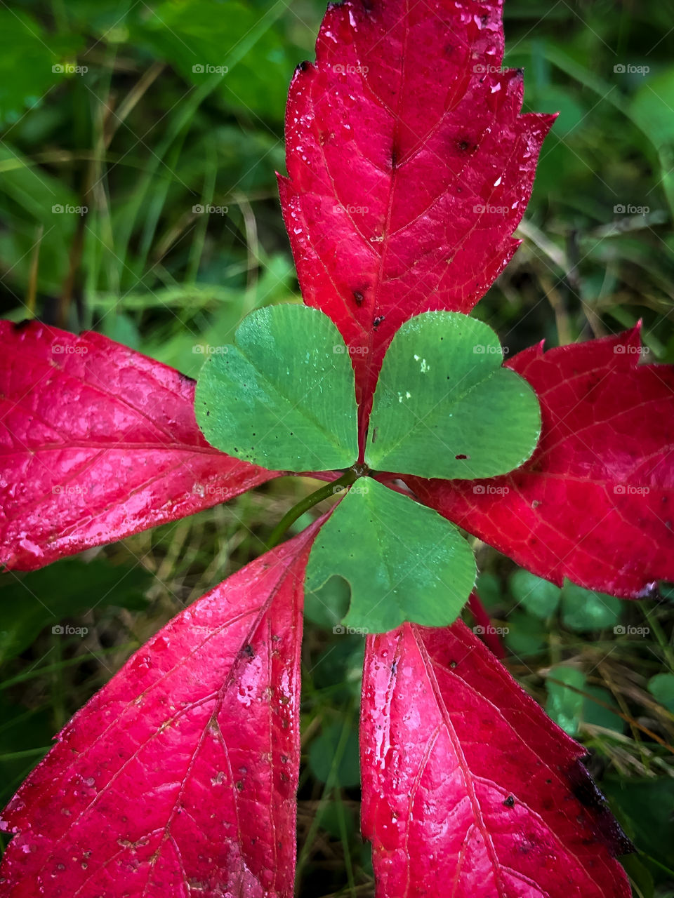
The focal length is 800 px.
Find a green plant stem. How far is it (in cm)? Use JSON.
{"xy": [310, 504], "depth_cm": 9.7}
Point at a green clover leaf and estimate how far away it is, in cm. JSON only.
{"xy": [405, 435], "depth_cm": 9.3}
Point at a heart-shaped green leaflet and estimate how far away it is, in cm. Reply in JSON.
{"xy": [449, 403], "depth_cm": 9.3}
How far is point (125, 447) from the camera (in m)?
0.10
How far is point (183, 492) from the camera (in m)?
0.10
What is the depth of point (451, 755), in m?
0.09
